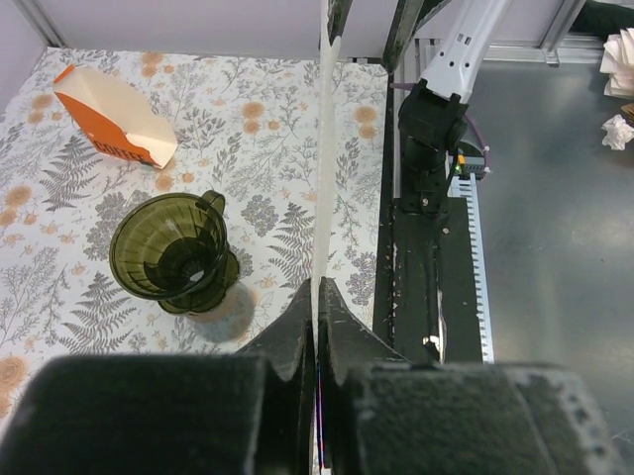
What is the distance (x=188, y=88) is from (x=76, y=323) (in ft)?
1.496

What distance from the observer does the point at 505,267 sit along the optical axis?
54.3 cm

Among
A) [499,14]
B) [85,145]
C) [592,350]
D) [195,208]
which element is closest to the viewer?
[195,208]

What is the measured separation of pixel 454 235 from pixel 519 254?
0.095 meters

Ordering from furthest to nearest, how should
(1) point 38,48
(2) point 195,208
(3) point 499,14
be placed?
1. (1) point 38,48
2. (3) point 499,14
3. (2) point 195,208

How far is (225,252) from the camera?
352 mm

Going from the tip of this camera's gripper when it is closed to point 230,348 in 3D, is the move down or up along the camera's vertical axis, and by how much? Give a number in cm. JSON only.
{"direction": "down", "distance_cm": 12.4}

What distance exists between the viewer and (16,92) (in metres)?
0.744

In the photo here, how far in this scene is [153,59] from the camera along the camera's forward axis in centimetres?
77.2

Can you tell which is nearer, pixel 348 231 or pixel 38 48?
pixel 348 231

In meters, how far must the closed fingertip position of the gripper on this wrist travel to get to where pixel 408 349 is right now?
0.384

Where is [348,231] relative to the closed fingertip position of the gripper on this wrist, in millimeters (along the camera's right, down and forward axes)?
(40, -31, 431)

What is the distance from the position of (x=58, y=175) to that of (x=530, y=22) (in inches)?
35.01

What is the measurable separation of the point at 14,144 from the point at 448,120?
0.728 m

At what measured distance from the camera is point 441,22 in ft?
2.429

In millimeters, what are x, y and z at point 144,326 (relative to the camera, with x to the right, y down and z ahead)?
(-242, 119, 523)

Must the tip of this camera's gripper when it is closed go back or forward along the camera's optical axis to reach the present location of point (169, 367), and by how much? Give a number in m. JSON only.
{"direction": "back", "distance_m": 0.116}

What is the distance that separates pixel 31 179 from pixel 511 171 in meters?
0.790

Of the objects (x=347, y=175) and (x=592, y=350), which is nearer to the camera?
(x=592, y=350)

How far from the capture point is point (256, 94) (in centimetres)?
71.7

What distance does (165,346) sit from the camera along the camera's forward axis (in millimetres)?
509

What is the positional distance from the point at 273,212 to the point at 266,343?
0.521 m

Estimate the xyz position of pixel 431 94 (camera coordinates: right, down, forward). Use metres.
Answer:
(0.140, -0.186, 0.499)

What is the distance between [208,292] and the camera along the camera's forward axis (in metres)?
0.377

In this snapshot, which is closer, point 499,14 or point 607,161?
point 499,14

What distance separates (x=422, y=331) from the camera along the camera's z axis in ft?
1.660

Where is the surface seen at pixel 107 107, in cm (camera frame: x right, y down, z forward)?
(-33.9, -20.7, 60.5)
